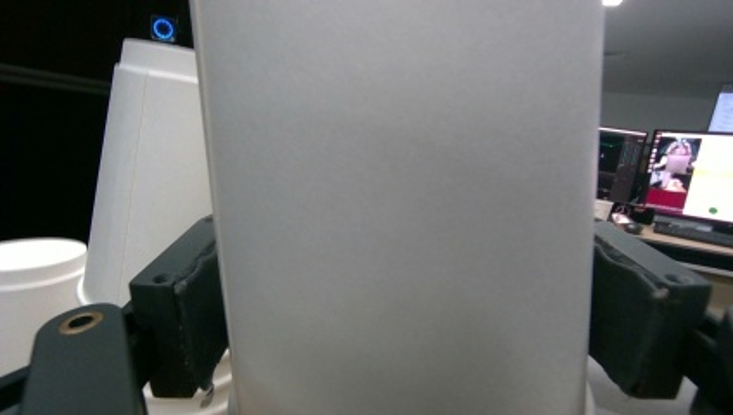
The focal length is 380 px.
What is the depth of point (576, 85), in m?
0.05
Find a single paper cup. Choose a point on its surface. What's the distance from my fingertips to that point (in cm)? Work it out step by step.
Where the fingertips would meet: at (394, 229), depth ≈ 11.2 cm
Single paper cup: at (407, 208), depth ≈ 5.3 cm
Forward = object depth - fingertip depth = 5.3 - 11.2 = -5.9 cm
Right of the fingertips ≈ -0.3 cm
Down from the fingertips ≈ -0.6 cm
Straight-line distance = √(forward² + right² + down²) = √((-5.9)² + (-0.3)² + (-0.6)²) = 5.9 cm
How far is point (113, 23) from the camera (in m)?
1.07
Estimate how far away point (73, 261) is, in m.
0.23
